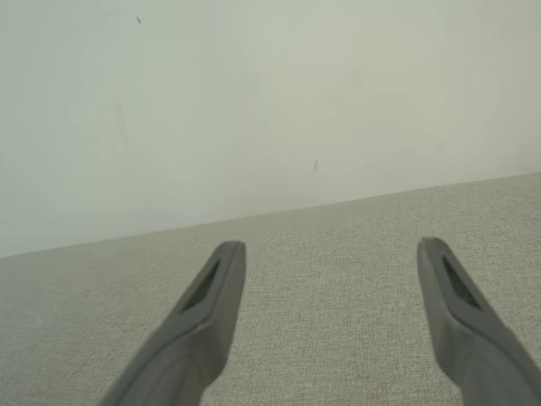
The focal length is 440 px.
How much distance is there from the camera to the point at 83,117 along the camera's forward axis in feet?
2.372

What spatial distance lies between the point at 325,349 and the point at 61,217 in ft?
2.185

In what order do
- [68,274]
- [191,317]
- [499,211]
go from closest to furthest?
[191,317] < [499,211] < [68,274]

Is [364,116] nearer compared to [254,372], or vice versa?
[254,372]

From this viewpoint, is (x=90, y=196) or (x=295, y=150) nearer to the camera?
(x=295, y=150)

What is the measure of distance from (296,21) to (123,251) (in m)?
0.361

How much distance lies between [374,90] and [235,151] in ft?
0.741

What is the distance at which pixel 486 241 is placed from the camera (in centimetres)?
32.4

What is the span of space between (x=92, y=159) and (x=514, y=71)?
0.639m

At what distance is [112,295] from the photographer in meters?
0.415

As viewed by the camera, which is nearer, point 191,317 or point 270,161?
point 191,317

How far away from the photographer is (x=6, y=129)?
76.6 cm

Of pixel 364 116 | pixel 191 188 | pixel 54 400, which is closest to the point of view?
pixel 54 400

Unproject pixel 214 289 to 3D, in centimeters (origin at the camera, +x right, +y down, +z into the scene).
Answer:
(-1.2, 1.9, 9.7)

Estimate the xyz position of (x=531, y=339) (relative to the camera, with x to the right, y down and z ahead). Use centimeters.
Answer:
(15.1, 7.9, 22.5)

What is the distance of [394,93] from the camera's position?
0.588 m

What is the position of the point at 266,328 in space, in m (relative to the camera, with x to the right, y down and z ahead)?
(-0.003, 0.088, 0.302)

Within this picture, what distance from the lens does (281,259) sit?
0.388 meters

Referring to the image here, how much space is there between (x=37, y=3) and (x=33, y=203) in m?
0.319

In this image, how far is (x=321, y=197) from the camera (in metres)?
0.670

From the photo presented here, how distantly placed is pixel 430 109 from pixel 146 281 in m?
0.423

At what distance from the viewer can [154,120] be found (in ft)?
2.274

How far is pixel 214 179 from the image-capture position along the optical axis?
70.7 cm
